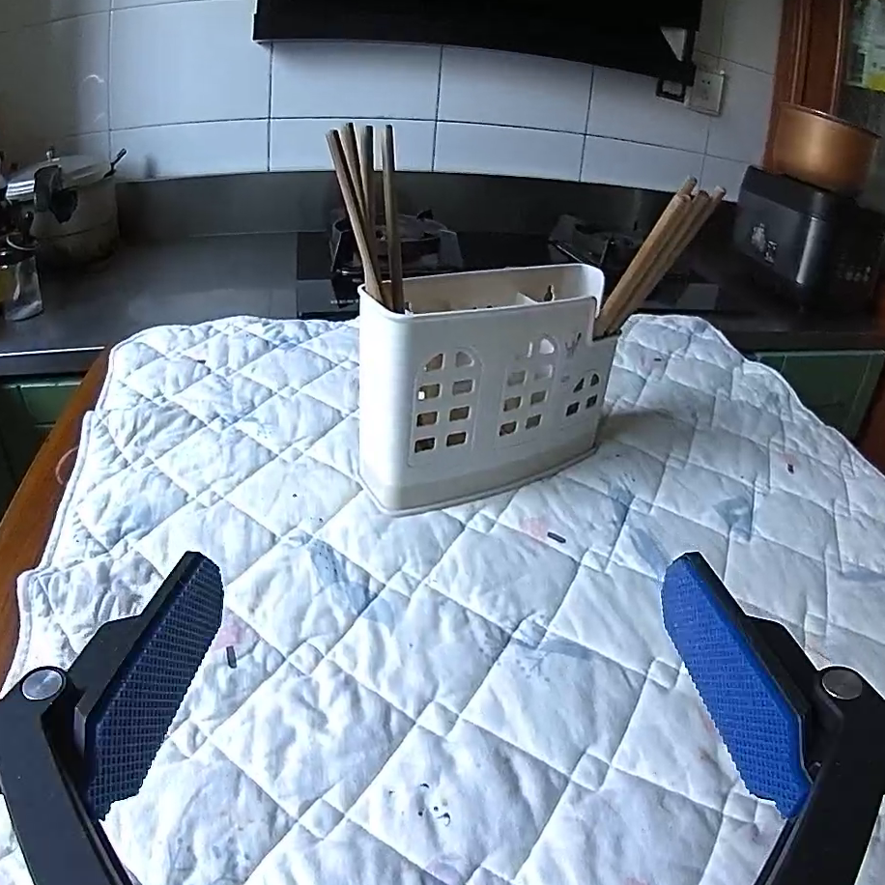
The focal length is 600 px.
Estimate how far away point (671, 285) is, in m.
0.996
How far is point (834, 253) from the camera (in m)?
0.915
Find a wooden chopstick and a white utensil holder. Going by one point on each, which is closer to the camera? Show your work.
Wooden chopstick: at (336, 148), depth: about 32.8 cm
White utensil holder: at (481, 387), depth: about 38.1 cm
Depths: 32.8 < 38.1
Closer to the camera: wooden chopstick
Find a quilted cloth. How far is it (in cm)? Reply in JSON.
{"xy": [448, 719], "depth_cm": 26.6}
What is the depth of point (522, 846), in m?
0.205
